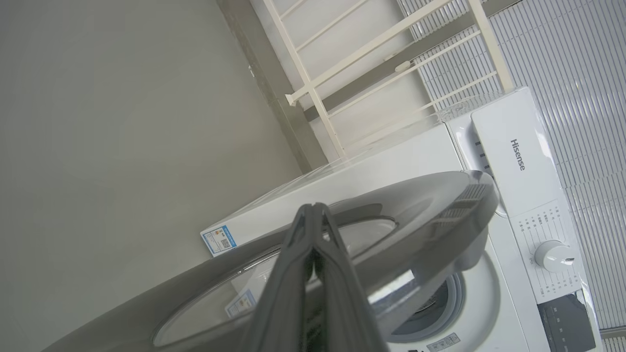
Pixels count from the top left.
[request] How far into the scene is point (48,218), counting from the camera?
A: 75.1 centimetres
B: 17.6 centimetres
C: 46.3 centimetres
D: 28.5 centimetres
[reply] C
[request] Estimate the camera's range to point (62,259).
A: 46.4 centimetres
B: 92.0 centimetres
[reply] A
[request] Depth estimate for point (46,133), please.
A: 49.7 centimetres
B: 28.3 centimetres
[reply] A
